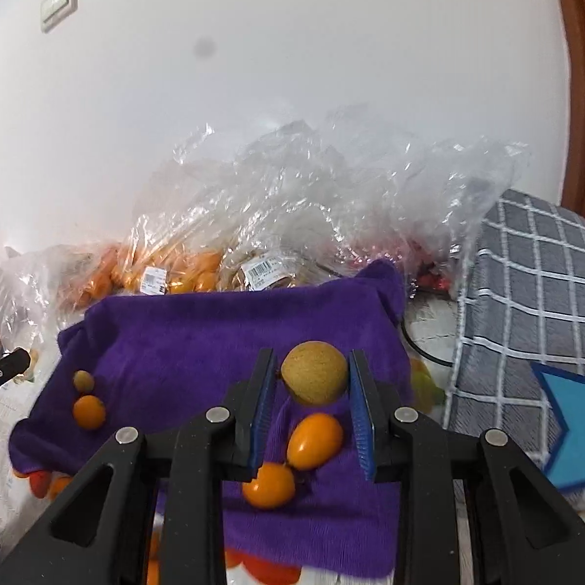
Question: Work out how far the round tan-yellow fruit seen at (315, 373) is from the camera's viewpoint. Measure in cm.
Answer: around 11 centimetres

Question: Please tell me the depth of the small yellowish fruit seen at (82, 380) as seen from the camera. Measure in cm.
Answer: around 23 centimetres

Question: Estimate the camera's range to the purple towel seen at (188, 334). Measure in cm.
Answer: around 30 centimetres

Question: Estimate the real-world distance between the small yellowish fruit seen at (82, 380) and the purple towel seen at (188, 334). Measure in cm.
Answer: around 13 centimetres

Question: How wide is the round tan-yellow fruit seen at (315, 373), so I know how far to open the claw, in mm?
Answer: around 24 millimetres

